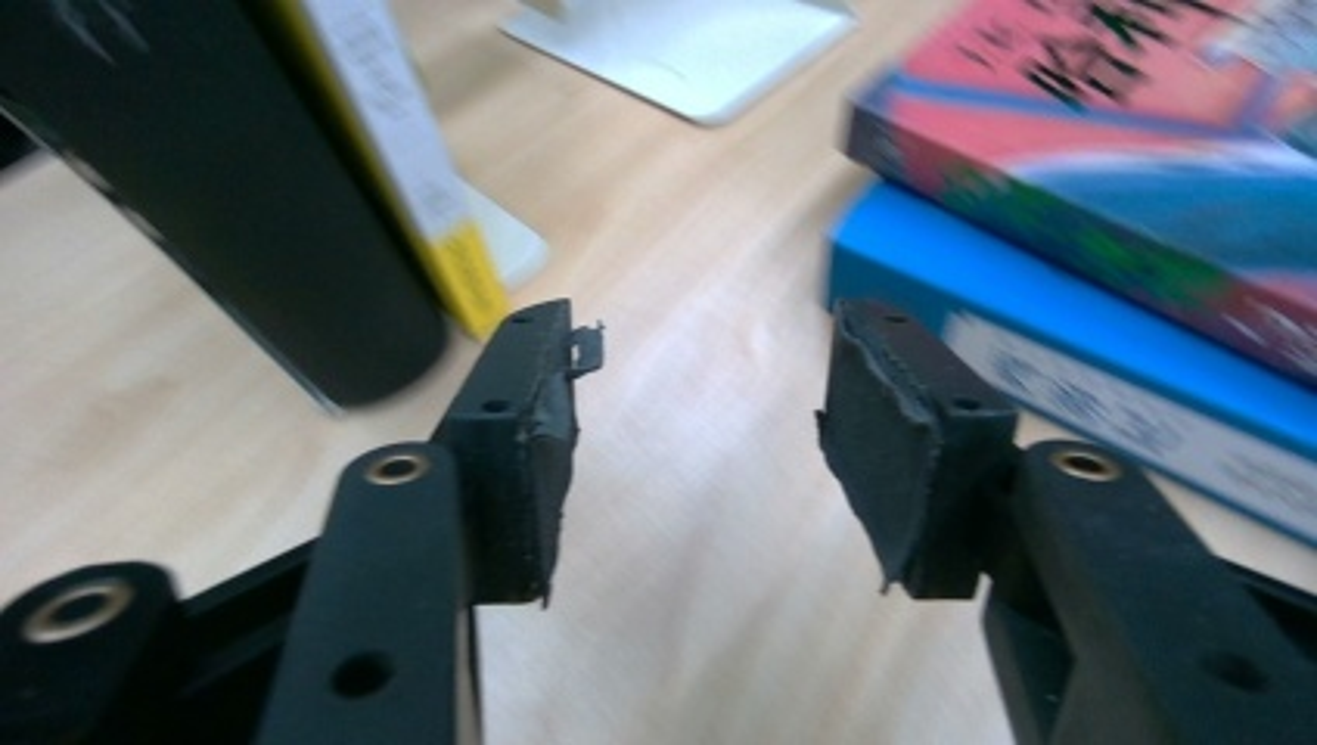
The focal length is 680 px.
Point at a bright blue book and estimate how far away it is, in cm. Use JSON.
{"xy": [1122, 377], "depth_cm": 13.4}
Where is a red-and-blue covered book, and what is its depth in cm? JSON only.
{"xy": [1101, 122], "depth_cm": 14.5}
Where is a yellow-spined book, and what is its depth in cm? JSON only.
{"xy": [346, 38], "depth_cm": 12.5}
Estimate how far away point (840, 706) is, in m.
0.131
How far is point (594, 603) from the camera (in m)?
0.150
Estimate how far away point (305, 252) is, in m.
0.150
